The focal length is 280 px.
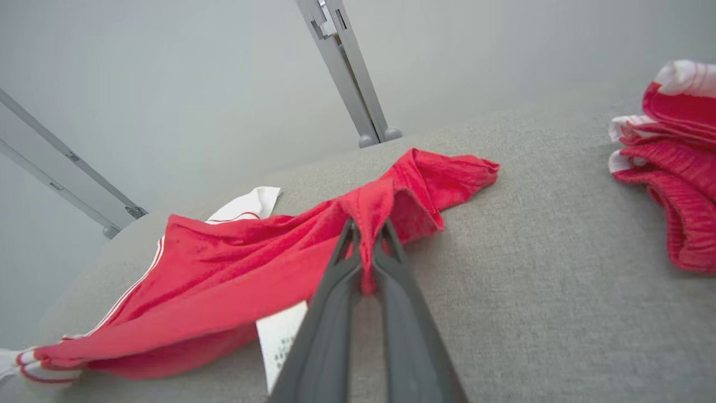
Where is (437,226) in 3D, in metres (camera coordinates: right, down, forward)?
(0.059, 0.019, 0.205)

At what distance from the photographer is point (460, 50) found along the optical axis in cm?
52.9

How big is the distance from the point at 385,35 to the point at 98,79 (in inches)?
30.00

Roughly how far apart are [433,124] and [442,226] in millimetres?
480

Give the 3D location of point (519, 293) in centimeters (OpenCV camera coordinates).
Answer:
(9.7, 5.6, 16.4)

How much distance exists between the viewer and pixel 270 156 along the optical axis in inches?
31.16

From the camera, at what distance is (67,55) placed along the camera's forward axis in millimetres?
665

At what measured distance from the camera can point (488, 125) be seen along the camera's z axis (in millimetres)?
316

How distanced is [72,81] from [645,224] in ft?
3.83

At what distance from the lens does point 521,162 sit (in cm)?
24.3

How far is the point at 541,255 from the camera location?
6.89 inches

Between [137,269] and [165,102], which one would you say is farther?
[165,102]

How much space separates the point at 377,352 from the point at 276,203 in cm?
23.7

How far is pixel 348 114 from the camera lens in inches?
26.10

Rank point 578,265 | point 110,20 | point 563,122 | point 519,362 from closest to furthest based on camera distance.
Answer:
1. point 519,362
2. point 578,265
3. point 563,122
4. point 110,20

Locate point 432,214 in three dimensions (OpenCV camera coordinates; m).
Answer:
(0.061, 0.012, 0.227)

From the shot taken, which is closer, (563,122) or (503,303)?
(503,303)

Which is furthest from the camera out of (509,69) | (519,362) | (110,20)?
(110,20)

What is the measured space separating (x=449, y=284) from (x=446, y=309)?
0.02 meters

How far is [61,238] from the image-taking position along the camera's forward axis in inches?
34.25

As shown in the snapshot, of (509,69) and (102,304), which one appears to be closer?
(102,304)

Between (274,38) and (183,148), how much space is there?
1.556 feet

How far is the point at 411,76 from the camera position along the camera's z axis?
1.896 ft
